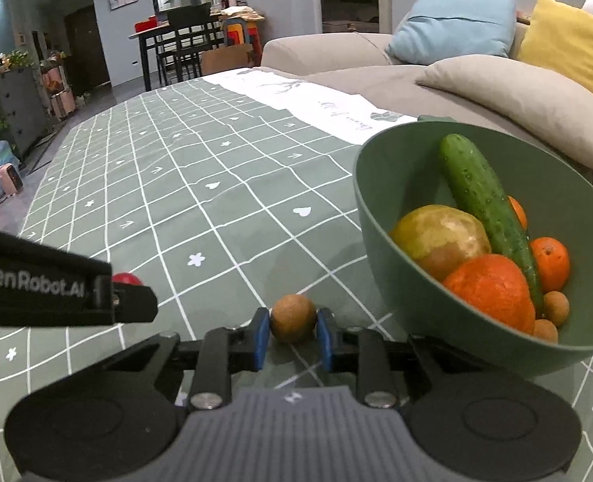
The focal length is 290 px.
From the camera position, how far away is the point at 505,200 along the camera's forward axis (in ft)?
0.516

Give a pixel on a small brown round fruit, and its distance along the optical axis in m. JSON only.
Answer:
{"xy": [293, 321], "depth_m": 0.143}

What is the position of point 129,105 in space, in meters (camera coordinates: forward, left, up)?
(0.661, 0.458, 0.374)

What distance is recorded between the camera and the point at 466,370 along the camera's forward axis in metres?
0.066

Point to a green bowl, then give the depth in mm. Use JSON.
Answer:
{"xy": [378, 231], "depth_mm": 111}

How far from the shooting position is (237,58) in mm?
2117

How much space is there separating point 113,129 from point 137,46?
14.199 ft

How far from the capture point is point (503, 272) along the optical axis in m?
0.098

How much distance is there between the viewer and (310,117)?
421 millimetres

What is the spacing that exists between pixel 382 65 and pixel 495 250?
3.008ft

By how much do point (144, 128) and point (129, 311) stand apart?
50.6cm

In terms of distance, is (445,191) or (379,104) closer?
(445,191)

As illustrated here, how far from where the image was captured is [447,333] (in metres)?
0.099

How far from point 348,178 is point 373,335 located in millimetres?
213

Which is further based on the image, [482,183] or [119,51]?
[119,51]

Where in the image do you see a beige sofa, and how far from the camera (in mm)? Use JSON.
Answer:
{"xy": [378, 77], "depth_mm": 610}

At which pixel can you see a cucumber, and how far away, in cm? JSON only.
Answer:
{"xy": [481, 200], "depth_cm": 16.2}

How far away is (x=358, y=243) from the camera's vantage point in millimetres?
219

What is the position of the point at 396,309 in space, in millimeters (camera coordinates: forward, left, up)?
(131, -47, -32)

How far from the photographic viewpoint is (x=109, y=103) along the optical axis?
9.356 ft

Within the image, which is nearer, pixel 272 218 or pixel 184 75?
pixel 272 218
